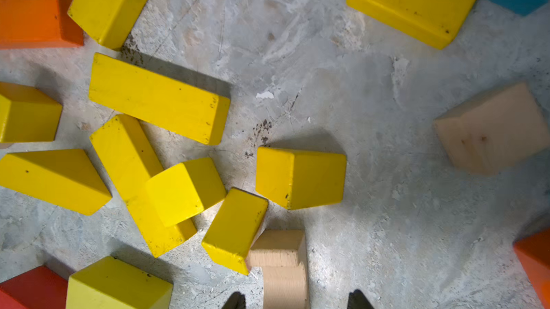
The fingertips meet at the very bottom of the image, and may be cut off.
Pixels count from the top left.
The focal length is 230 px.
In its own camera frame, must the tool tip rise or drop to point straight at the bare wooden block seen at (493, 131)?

up

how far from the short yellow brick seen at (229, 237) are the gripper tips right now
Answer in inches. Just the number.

2.4

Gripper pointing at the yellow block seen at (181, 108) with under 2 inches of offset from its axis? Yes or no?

No.

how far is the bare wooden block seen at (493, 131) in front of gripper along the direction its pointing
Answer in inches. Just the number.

1.6

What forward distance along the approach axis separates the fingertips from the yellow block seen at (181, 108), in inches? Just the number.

3.2

